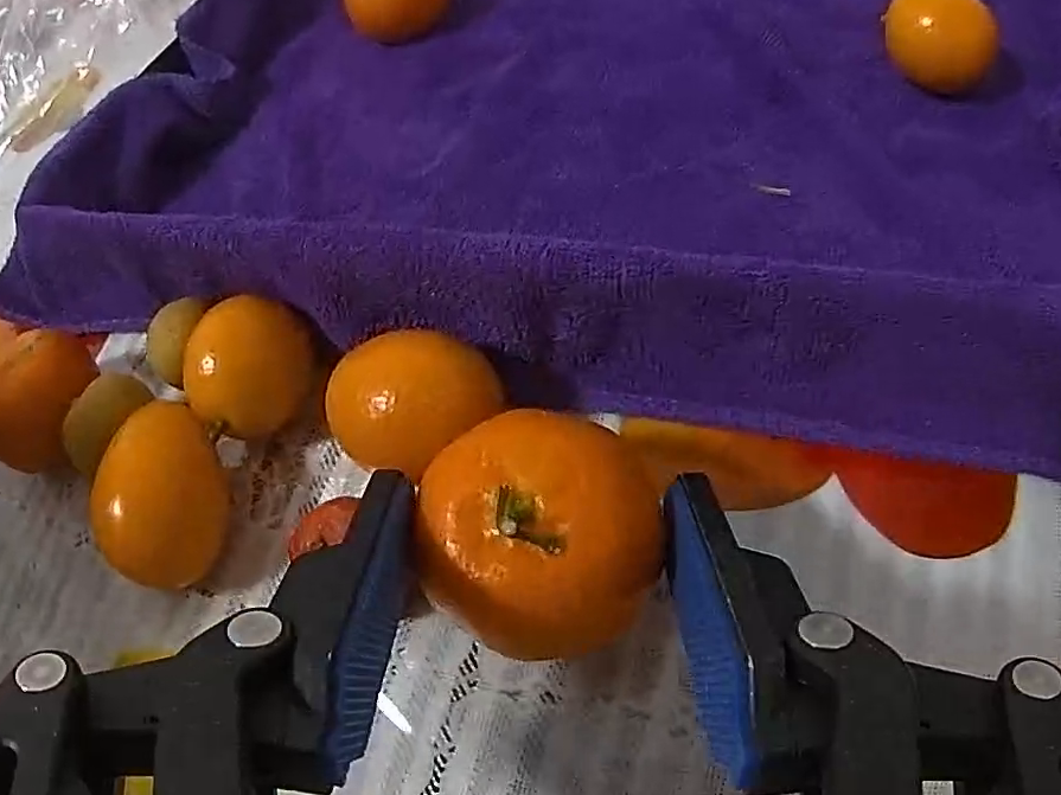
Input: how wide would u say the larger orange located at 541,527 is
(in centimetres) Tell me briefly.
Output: The width across the larger orange located at 541,527 works out to 3.7 cm.
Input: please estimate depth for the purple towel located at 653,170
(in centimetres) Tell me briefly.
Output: The z-distance from the camera to the purple towel located at 653,170 is 18.7 cm.
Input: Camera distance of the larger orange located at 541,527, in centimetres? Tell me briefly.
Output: The estimated depth of the larger orange located at 541,527 from the camera is 10.1 cm.
